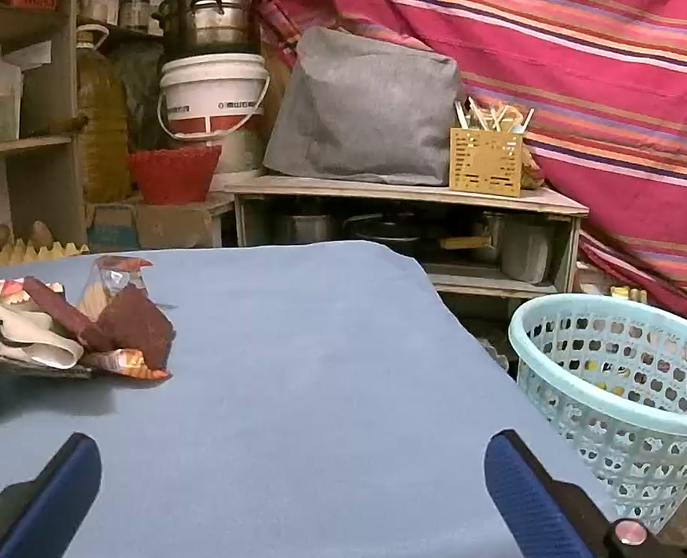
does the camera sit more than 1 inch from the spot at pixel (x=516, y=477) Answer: Yes.
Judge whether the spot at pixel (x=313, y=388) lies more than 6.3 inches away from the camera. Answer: Yes.
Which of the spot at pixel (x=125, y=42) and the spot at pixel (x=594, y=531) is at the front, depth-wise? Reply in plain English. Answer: the spot at pixel (x=594, y=531)
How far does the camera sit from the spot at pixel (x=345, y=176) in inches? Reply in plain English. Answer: Depth: 42.8 inches.
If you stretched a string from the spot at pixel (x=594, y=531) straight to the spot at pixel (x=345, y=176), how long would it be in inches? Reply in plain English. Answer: It comes to 41.8 inches.
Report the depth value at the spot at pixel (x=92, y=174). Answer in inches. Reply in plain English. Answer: 40.6 inches from the camera.
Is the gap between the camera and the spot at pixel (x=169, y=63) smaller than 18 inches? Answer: No.
